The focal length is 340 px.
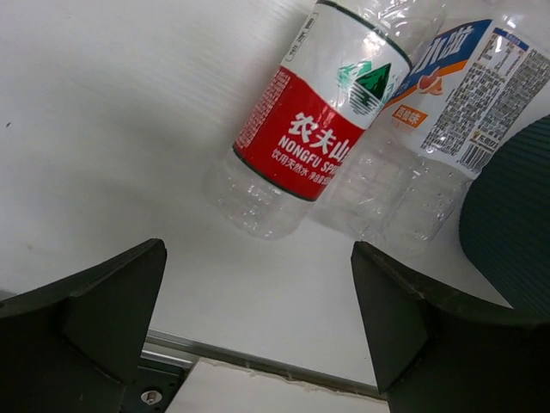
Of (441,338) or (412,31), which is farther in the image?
(412,31)

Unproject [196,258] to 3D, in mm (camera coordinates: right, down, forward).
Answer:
(-58, 39, 271)

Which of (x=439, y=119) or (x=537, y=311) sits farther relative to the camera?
(x=537, y=311)

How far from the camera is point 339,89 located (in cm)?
16.3

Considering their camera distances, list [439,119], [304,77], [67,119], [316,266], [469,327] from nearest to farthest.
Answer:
[469,327], [304,77], [439,119], [67,119], [316,266]

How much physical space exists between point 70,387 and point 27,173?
0.623ft

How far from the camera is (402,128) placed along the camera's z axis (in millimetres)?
200

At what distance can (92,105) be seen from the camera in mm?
207

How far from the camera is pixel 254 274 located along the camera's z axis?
11.31 inches

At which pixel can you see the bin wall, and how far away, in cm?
[516,224], 23.2 cm

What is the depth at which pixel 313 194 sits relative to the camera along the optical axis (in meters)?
0.194

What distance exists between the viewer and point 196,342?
1.036 ft

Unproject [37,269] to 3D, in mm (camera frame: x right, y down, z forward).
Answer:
(-177, 46, 255)

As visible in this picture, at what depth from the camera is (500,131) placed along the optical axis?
7.50 inches

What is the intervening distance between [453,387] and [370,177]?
0.667 feet

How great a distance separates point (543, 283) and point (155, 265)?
0.234 m

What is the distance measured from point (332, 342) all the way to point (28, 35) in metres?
0.342

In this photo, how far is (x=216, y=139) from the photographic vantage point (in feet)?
0.749
